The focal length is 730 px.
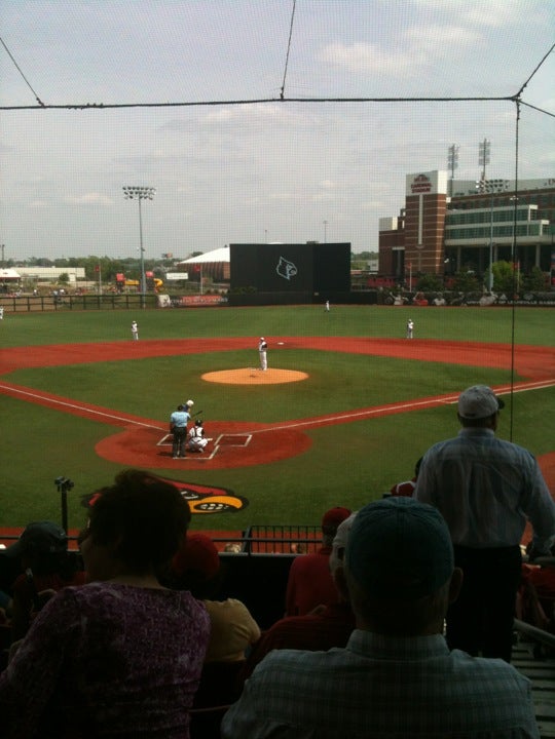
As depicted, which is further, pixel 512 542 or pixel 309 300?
pixel 309 300

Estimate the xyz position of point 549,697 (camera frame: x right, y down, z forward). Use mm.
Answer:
(1107, 1338, 2982)

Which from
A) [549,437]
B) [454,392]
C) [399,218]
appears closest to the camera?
[549,437]

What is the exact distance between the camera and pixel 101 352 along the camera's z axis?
3047 centimetres

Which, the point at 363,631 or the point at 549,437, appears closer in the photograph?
the point at 363,631

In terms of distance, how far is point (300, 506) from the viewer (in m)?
10.7

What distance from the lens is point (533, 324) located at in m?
38.6

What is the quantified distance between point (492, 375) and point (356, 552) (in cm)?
2341

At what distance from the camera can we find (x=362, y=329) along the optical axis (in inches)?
1558

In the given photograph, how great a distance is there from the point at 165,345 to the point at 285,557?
28618 millimetres

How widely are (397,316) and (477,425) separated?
144 feet

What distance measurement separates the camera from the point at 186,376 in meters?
23.5

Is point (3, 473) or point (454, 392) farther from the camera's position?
point (454, 392)

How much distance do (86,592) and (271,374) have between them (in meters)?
22.2

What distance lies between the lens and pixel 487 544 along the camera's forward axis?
315 cm

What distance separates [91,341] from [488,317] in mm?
23461

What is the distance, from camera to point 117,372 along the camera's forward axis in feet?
80.9

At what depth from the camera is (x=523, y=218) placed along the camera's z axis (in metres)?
31.9

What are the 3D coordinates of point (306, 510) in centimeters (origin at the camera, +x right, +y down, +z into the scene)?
(42, 201, 1043)

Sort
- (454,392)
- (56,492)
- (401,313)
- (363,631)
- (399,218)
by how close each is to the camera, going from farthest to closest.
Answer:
(401,313), (399,218), (454,392), (56,492), (363,631)

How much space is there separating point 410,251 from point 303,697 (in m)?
31.0

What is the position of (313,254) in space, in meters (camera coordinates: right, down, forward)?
(2.73, -8.65, 54.78)

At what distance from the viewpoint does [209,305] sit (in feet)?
188
